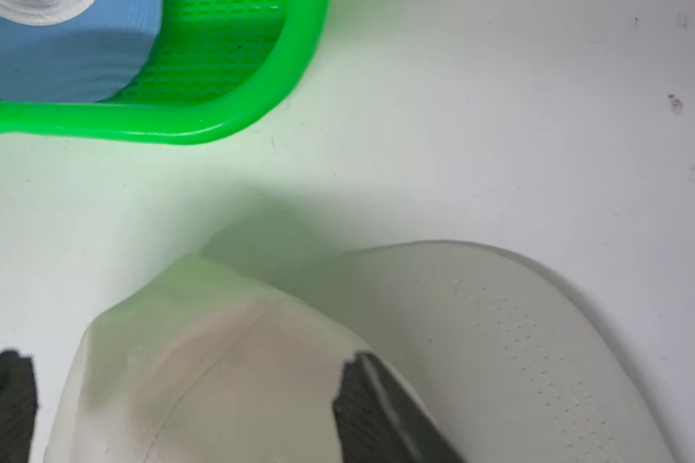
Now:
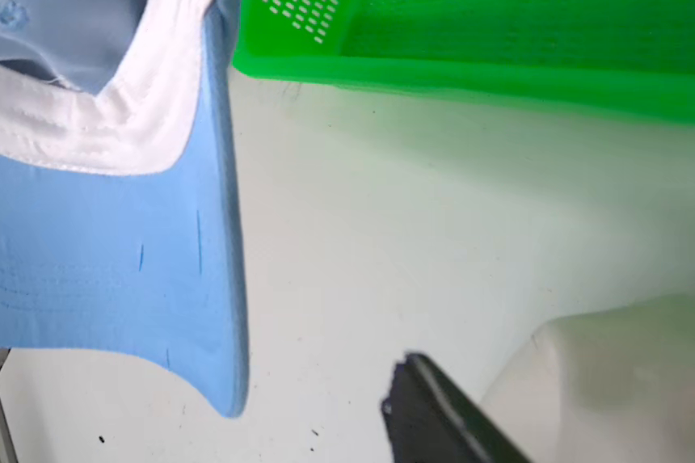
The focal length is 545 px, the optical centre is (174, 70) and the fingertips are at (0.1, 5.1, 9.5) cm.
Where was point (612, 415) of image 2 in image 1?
[104, 409]
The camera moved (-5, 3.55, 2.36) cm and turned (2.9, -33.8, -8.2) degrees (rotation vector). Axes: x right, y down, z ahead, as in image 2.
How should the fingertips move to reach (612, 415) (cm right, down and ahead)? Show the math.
Match in image 1: (104, 409)
Lens distortion: small
With the camera's turn undone = (104, 409) rotated by (-2.9, 33.8, 8.2) degrees = (388, 488)
Parallax in x = 388 - 612 = -224 px
Pixels from centre = 388 - 174 = 214 px
Depth = (focal length * move right - pixels from centre * move ahead) / parallax = (545 * (-5) - 214 * 2.36) / (-224) = (-2725 - 505.04) / (-224) = -3230.04 / (-224) = 14.4 cm
Right of the camera: about 11.6 cm
Down from the camera: about 8.5 cm
Offset = (right, down, depth) - fingertips = (11.6, 8.5, 14.4) - (0.1, 5.1, 9.5) = (11.5, 3.4, 4.9) cm
Is that point where the fingertips would close? no
